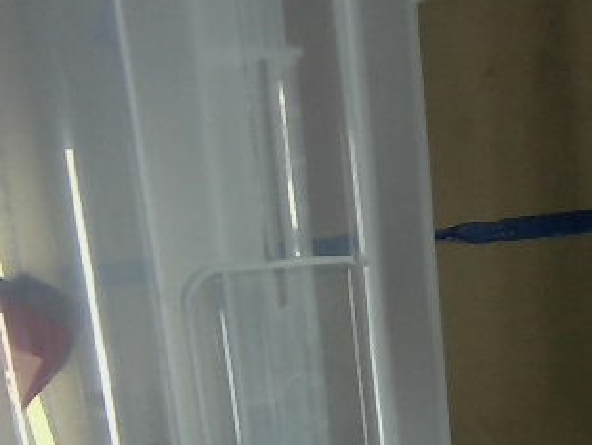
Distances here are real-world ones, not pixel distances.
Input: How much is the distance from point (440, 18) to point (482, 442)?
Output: 18.5 cm.
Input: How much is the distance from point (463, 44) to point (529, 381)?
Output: 14.8 cm.
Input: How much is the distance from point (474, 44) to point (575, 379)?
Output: 15.2 cm.
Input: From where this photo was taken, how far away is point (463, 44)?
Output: 34.9 cm.
